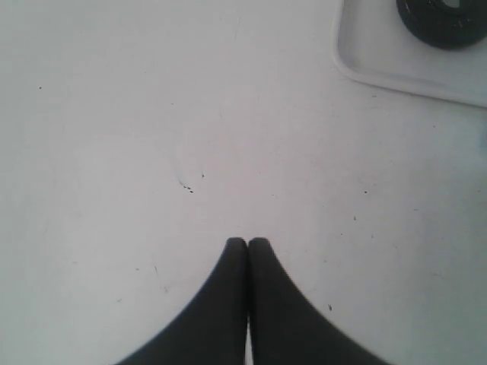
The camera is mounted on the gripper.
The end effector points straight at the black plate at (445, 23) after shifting 177 mm right and 73 mm up.
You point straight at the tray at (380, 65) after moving 123 mm right and 38 mm up.
